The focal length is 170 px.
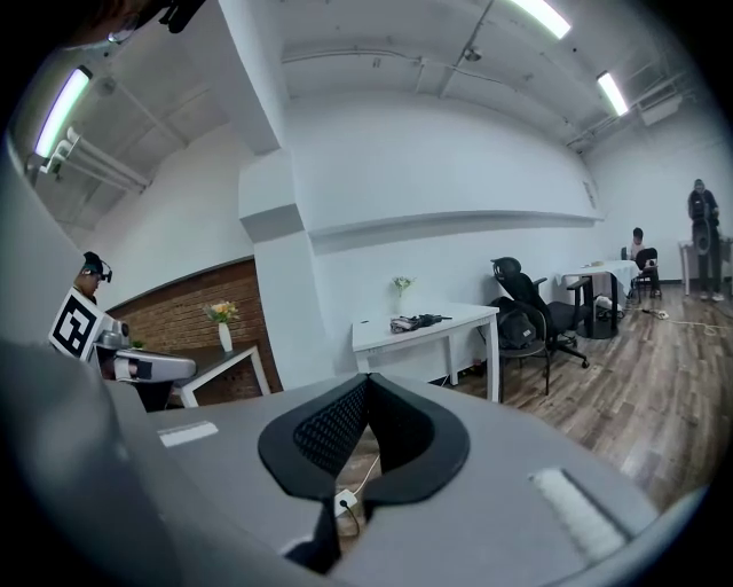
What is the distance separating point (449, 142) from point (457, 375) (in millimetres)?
2222

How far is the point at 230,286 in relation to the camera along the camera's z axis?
49.71 inches

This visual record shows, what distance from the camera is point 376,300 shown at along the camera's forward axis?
53.19 inches

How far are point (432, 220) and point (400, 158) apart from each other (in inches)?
23.72

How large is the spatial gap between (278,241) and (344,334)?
2.772ft

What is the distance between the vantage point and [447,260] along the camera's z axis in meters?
1.410

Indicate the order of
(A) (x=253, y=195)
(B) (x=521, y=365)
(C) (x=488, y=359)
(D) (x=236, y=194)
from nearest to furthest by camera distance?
(C) (x=488, y=359) < (A) (x=253, y=195) < (D) (x=236, y=194) < (B) (x=521, y=365)

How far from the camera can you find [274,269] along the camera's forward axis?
1.111 metres

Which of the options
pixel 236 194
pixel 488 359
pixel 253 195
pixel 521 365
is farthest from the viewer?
pixel 521 365

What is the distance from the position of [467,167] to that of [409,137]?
618 millimetres

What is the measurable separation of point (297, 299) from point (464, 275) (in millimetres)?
1384

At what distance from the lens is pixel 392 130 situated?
124.9 centimetres

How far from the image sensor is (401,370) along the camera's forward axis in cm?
134.4

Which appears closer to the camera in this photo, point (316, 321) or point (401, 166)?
point (316, 321)

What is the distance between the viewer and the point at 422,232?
139.8 centimetres

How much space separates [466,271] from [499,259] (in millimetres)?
305

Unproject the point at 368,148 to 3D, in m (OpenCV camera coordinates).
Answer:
(0.002, -1.195, 1.222)

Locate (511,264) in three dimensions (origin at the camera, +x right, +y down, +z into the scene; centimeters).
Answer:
(109.3, -19.6, 109.0)

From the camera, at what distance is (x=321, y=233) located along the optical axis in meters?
1.259

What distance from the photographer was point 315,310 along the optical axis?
3.692ft

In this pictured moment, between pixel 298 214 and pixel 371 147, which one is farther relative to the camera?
pixel 371 147

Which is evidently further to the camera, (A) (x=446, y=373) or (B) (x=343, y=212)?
(A) (x=446, y=373)

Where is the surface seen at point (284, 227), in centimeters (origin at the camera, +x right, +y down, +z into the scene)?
(-57.5, -43.0, 108.7)
